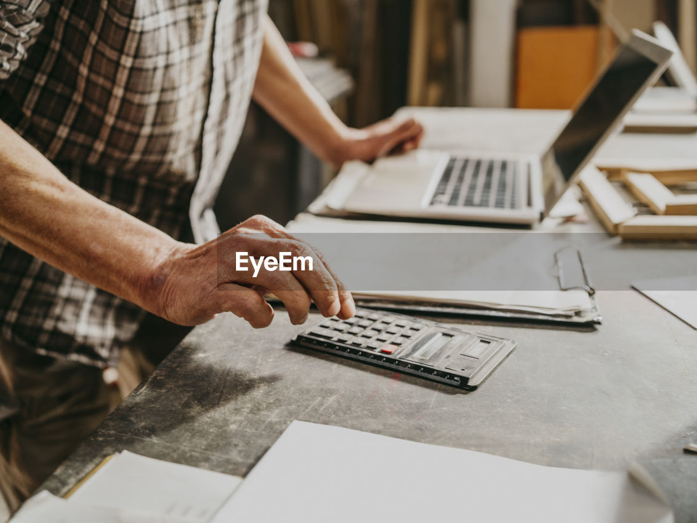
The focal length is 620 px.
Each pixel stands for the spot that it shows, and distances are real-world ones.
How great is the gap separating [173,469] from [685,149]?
138cm

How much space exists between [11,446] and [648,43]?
4.03 feet

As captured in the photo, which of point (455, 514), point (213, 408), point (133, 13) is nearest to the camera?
point (455, 514)

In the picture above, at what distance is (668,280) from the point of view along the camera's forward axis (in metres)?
0.85

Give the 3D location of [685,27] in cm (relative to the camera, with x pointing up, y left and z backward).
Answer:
(107, -154, -286)

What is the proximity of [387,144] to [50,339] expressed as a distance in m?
0.80

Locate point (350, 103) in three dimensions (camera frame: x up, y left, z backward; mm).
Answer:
(840, -12, -3286)

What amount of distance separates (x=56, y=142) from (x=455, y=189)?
691 mm

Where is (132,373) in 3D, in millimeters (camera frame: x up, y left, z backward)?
(-219, 421, -1194)

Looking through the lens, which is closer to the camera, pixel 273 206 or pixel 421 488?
pixel 421 488

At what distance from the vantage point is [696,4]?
2.86 metres

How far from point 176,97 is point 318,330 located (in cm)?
50

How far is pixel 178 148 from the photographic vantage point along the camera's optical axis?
1031 mm

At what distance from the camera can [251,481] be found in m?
0.49

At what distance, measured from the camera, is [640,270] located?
0.88m

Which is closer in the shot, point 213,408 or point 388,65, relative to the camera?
point 213,408

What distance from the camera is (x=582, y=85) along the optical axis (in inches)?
112

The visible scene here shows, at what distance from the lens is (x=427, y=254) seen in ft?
3.02

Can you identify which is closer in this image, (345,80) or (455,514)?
(455,514)

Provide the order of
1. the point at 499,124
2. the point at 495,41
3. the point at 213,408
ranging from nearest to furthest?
the point at 213,408 → the point at 499,124 → the point at 495,41

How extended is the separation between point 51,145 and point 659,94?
179 cm

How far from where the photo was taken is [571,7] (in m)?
3.01

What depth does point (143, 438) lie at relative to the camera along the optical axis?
553 mm
